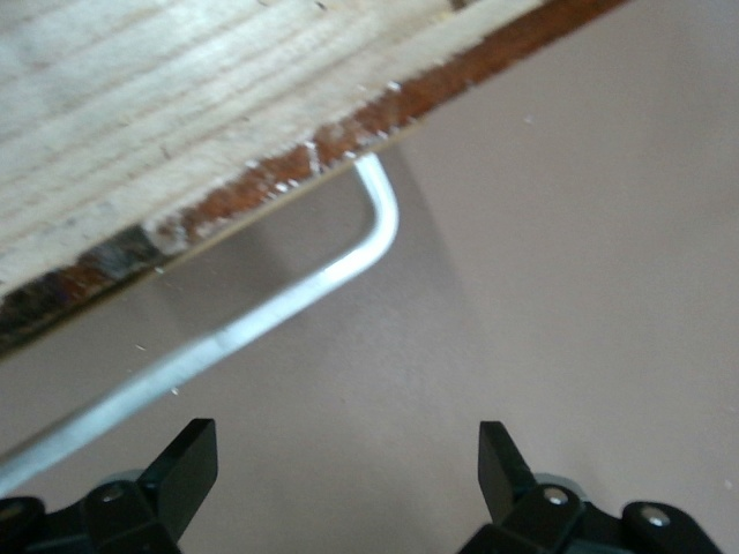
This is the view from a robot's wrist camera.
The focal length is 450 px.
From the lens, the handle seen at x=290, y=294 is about 27.9 centimetres away.
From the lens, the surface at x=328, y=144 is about 10.1 centimetres away.
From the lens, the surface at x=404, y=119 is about 10.4 centimetres away.
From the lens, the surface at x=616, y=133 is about 33.6 centimetres away.
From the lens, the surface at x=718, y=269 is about 38.2 centimetres away.
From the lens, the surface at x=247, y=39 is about 15.1 centimetres away.
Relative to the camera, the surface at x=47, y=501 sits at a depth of 25.1 centimetres.
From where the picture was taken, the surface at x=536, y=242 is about 32.7 centimetres away.
